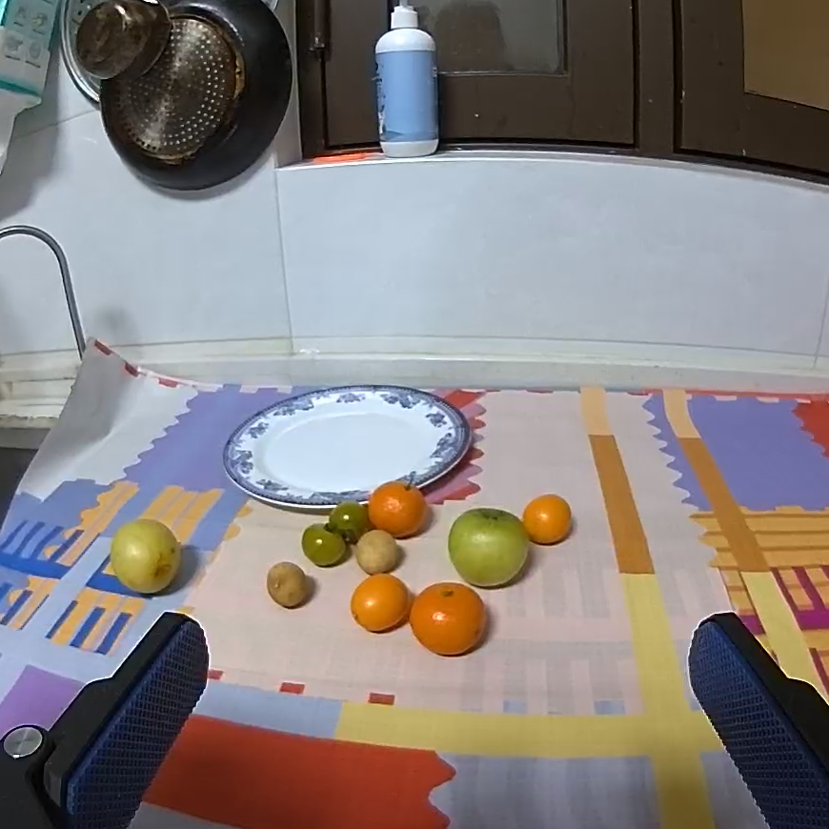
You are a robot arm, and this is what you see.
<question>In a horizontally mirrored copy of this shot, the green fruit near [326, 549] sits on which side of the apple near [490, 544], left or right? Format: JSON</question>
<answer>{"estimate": "right"}</answer>
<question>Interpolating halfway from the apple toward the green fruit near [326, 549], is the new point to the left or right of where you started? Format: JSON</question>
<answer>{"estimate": "left"}</answer>
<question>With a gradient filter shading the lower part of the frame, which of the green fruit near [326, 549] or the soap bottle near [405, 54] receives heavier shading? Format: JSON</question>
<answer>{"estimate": "the green fruit"}</answer>
